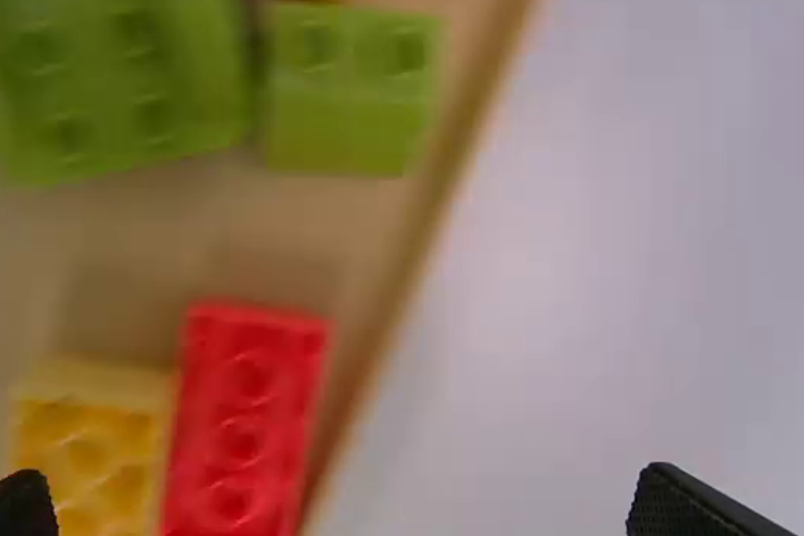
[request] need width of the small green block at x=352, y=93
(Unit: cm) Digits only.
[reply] 3.4
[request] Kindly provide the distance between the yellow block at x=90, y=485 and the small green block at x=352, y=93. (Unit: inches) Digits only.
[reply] 4.0
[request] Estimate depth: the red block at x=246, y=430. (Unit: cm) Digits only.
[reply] 14.9
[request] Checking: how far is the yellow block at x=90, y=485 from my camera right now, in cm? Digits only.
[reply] 13.4
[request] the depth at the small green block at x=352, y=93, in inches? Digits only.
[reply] 4.7
